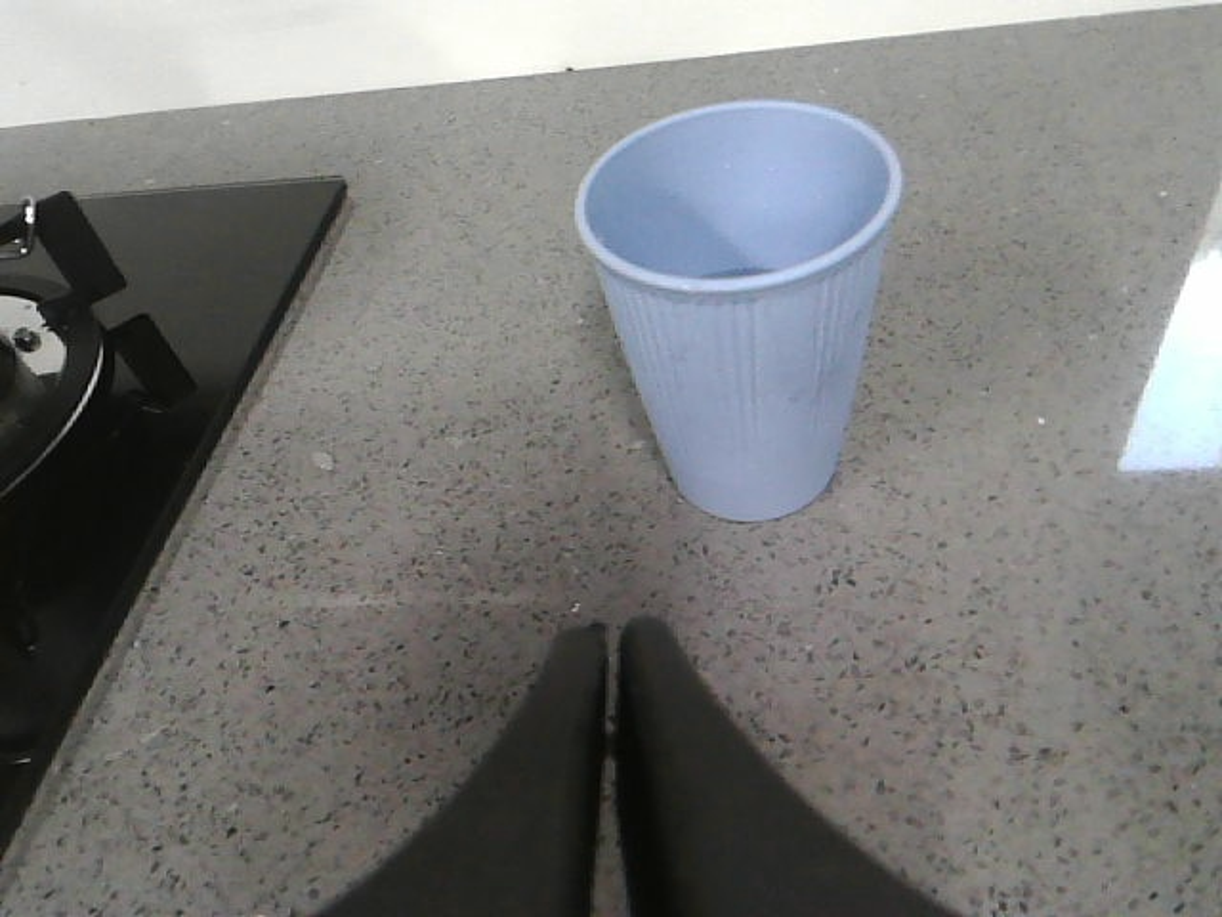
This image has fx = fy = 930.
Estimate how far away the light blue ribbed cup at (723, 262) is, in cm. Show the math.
Physical size ≈ 11.4 cm
Opposite edges: (674, 481), (759, 102)
Size in the image = √((759 - 674)² + (481 - 102)²) = 388 px
Depth = focal length · physical size / size in the image = 930 · 11.4 / 388 = 27.3 cm
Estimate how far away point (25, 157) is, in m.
0.56
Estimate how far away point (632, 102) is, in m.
0.49
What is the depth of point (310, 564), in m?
0.32
